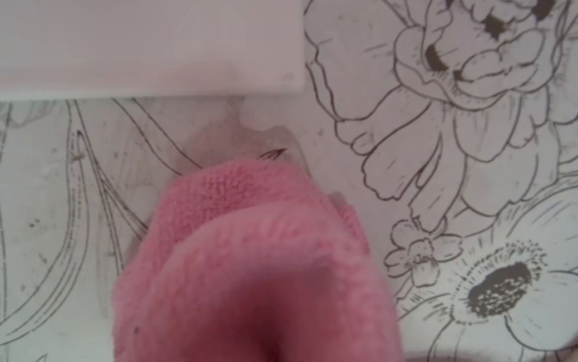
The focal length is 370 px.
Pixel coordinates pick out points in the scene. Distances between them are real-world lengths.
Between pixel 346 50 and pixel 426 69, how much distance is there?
2.6 cm

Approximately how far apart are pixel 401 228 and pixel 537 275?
50 mm

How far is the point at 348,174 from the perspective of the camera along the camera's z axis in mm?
126

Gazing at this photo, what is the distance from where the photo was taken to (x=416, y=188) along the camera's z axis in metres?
0.127

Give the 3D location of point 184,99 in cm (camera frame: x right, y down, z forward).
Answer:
(-3.4, -2.4, 12.2)

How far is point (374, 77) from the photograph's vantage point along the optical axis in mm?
125

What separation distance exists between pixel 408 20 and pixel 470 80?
0.087 feet

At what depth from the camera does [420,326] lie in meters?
0.130

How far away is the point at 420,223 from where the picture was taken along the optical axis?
0.420 feet

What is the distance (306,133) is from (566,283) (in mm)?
102

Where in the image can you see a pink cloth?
(250, 331)

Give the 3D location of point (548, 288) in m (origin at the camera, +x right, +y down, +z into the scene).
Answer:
(0.090, 0.036, 0.131)

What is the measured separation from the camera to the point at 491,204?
129mm

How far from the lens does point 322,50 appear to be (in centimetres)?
12.3

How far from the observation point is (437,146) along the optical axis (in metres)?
0.127
